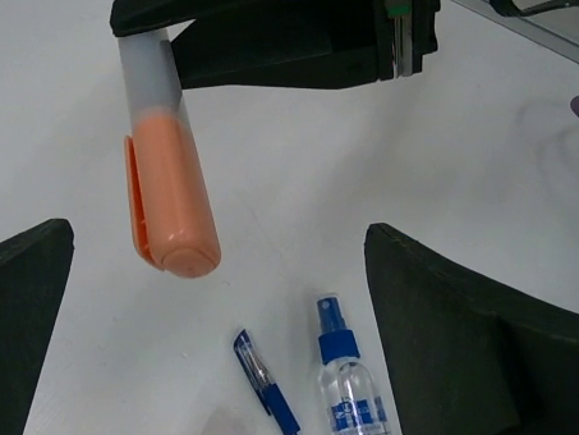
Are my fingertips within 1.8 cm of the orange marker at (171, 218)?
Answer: no
